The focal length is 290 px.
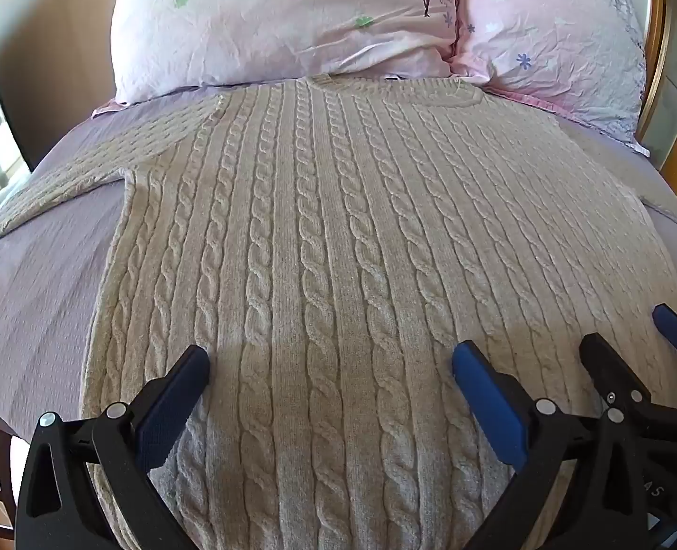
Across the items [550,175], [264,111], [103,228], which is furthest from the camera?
[264,111]

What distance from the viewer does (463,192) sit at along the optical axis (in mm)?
169

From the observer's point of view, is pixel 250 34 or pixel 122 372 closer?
pixel 122 372

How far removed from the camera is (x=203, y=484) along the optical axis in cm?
7.5

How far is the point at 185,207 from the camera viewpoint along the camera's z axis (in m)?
0.159

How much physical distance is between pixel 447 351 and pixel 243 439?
0.085 meters

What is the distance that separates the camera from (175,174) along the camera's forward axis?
0.577ft

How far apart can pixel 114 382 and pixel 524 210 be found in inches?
9.79

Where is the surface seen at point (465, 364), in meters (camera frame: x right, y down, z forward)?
(0.046, 0.032, 0.095)

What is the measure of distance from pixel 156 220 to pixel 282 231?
8.3cm

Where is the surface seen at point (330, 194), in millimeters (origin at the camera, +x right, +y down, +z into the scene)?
(-4, -46, 164)

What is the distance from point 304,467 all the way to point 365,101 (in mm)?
294

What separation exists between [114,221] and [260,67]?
0.861ft

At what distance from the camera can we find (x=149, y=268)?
12.8cm

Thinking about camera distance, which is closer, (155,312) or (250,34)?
(155,312)

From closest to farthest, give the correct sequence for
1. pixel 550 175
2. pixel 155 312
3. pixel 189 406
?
pixel 189 406
pixel 155 312
pixel 550 175

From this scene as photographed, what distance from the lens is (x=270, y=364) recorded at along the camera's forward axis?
0.348ft

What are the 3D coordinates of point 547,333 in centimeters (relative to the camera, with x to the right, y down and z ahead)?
(10.0, 2.8, 11.2)

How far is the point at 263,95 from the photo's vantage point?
26.4 centimetres

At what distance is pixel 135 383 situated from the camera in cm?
9.5

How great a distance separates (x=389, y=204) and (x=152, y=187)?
0.158m

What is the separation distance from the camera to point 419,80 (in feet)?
0.971

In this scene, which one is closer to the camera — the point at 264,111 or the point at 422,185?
the point at 422,185
